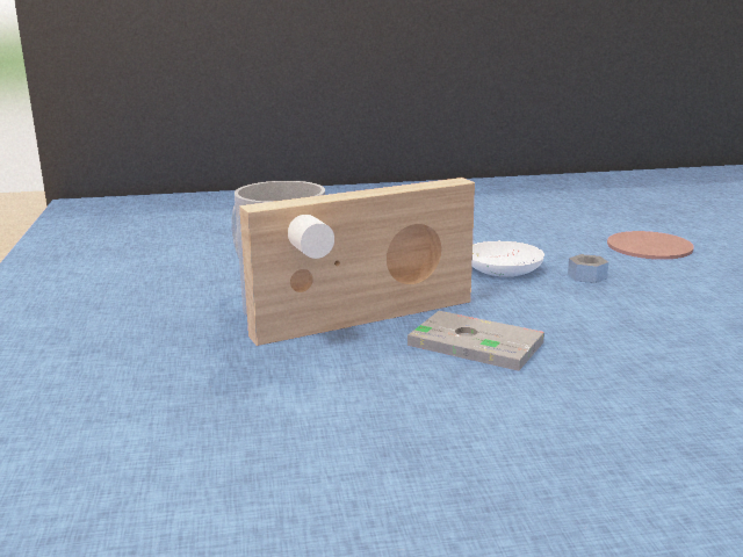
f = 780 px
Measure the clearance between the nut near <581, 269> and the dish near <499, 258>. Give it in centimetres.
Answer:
2.4cm
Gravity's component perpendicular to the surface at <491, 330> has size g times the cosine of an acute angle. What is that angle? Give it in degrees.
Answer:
0°
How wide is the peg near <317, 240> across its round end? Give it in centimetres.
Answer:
2.7cm
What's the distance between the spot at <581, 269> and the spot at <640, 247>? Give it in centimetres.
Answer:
12.4cm
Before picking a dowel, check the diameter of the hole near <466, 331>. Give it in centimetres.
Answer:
1.8cm
